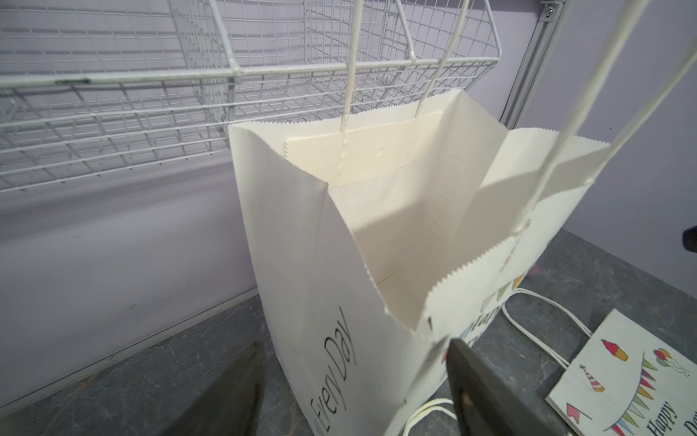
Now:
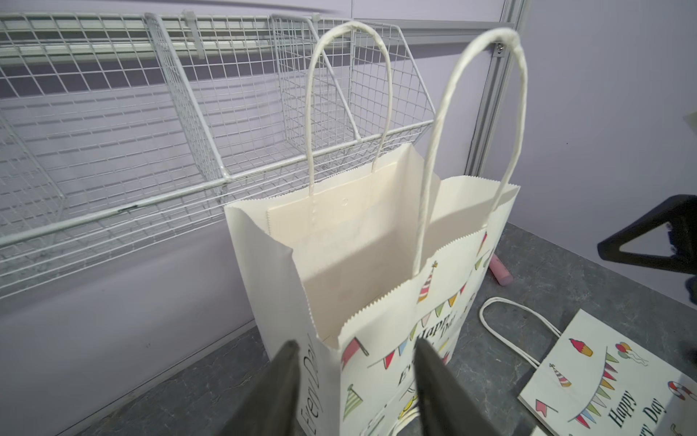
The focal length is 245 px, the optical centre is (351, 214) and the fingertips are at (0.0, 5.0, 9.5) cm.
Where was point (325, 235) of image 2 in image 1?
[350, 192]
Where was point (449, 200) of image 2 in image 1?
[508, 161]
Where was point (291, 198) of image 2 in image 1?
[317, 130]
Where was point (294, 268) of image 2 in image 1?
[333, 208]
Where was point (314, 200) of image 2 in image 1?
[344, 139]
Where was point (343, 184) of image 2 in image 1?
[381, 125]
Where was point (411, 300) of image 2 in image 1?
[495, 270]
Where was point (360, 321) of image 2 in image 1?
[444, 291]
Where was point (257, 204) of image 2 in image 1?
[274, 130]
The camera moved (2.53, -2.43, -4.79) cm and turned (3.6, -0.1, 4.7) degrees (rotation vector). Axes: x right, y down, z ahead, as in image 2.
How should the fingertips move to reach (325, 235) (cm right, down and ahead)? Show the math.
In image 1: (350, 192)
Lens distortion: small, but non-square pixels can throw off triangulation
Depth by eye ≈ 24.0 cm
Right of the camera ≈ -2.6 cm
Down from the camera ≈ 1.9 cm
Offset = (right, down, depth) − fingertips = (-2.6, 1.9, 24.0) − (0.0, 5.0, 9.5) = (-2.6, -3.1, 14.5) cm
Between the fingers? no
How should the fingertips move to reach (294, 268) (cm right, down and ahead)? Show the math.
In image 1: (333, 208)
Lens distortion: small, but non-square pixels can throw off triangulation
Depth by eye ≈ 13.6 cm
Right of the camera ≈ -3.2 cm
Down from the camera ≈ 2.8 cm
Offset = (right, down, depth) − fingertips = (-3.2, 2.8, 13.6) − (0.0, 5.0, 9.5) = (-3.2, -2.2, 4.1) cm
Between the fingers? no
